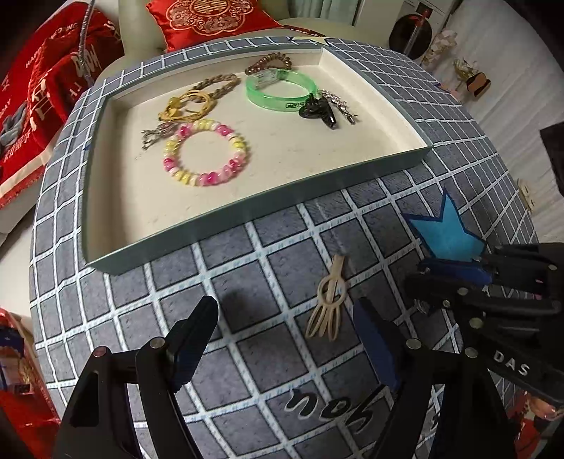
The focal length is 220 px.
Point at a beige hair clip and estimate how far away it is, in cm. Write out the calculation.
Location: (328, 307)
Edge pixels: (320, 337), (340, 254)
Span in the image = √((340 − 320)² + (337 − 254)²) = 85 px
True span ≈ 5.5 cm
Depth = focal length × true span / span in the image = 220 × 5.5 / 85 = 14.2 cm
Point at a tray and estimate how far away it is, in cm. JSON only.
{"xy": [246, 216], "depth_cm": 13.7}
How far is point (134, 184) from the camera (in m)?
0.145
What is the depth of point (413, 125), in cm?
16.8
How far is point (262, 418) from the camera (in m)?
0.106
